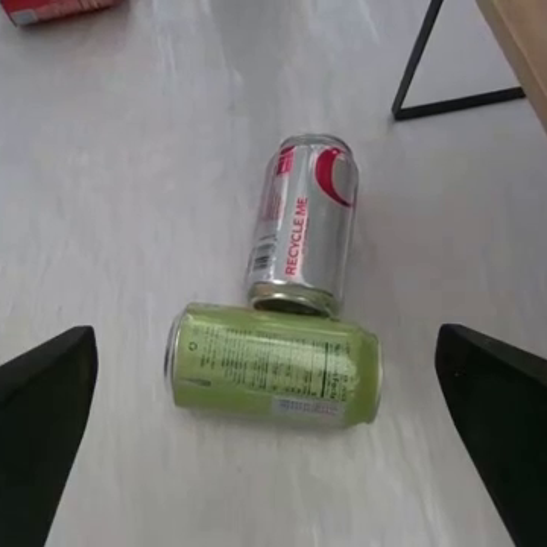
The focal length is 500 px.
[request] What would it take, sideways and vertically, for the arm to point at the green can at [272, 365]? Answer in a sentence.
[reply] In the plane at right angles to the fingers, the tool must move to align with the green can at [272, 365] by 0.7 inches right and 3.5 inches down.
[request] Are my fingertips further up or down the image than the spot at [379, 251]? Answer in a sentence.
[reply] The fingertips are further down in the image.
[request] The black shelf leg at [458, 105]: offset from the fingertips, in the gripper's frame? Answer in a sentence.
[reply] The hand-frame displacement from the fingertips to the black shelf leg at [458, 105] is 7.3 inches right, 1.7 inches up and 13.2 inches forward.
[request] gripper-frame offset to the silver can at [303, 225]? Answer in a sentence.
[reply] The hand-frame displacement from the fingertips to the silver can at [303, 225] is 1.5 inches right, 1.0 inches down and 7.9 inches forward.
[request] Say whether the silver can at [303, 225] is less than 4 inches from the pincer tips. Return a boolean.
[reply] false
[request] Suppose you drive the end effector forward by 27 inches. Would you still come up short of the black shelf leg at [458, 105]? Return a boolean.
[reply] false
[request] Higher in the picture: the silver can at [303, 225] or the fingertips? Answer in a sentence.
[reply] The silver can at [303, 225] is higher in the picture.
